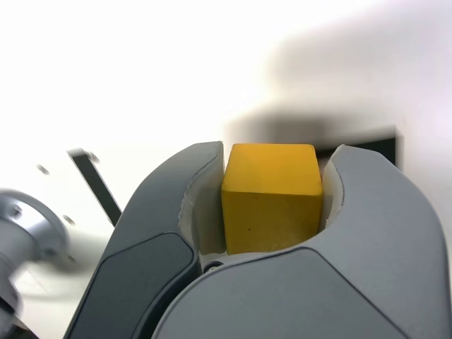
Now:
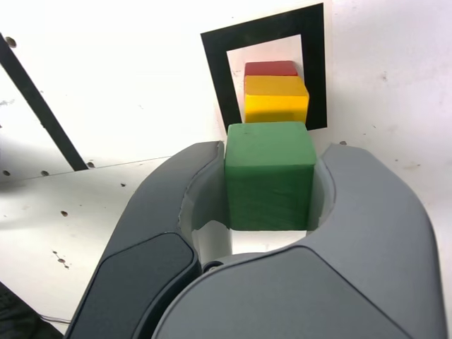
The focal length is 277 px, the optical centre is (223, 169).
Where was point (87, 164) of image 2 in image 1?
hidden
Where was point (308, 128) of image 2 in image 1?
hidden
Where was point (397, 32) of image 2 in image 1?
out of view
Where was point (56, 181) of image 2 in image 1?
hidden
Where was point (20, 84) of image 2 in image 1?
[96, 191]
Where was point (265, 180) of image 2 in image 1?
moved
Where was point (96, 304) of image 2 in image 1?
on the gripper
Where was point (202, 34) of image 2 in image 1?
hidden
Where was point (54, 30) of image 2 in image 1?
[134, 150]
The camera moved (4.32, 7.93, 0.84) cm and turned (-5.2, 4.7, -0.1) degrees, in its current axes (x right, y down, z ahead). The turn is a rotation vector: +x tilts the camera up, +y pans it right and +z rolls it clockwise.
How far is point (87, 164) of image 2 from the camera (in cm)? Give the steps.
In image 1: hidden, so can't triangulate
Depth ≈ 31.6 cm
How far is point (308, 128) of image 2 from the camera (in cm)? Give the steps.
In image 1: hidden, so can't triangulate
Depth ≈ 26.7 cm
